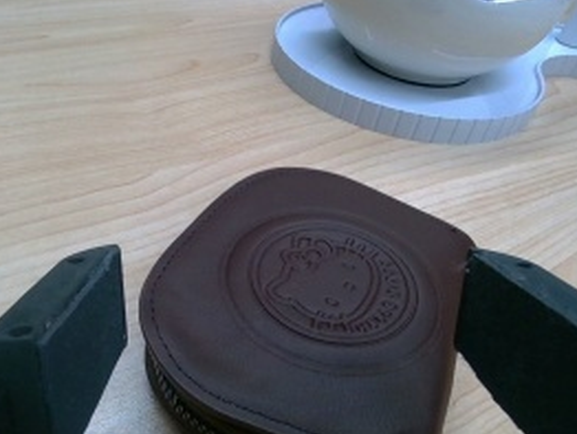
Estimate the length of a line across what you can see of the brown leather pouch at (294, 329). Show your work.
True size ≈ 8.4 cm
Edge pixels: (141, 298), (451, 362)
Apparent size = √((451 - 141)² + (362 - 298)²) = 317 px
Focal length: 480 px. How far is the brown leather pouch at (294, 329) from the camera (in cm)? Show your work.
Depth = focal length × true size / apparent size = 480 × 8.4 / 317 = 12.7 cm
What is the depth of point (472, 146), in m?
0.26
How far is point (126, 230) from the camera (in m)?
0.18
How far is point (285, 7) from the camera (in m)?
0.37
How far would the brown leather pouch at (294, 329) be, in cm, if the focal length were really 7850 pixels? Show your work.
Depth = focal length × true size / apparent size = 7850 × 8.4 / 317 = 208.0 cm
